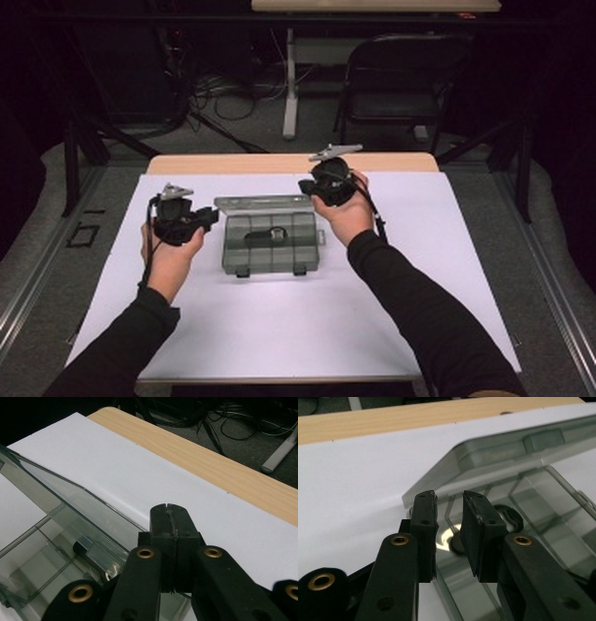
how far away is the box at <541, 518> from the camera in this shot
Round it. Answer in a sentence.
It's 28 centimeters away.
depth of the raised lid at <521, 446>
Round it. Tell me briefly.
Roughly 10 centimeters.
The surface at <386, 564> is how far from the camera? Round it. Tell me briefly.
Roughly 6 centimeters from the viewpoint.
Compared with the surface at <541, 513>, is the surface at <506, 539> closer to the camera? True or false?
true
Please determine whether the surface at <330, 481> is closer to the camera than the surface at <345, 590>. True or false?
false
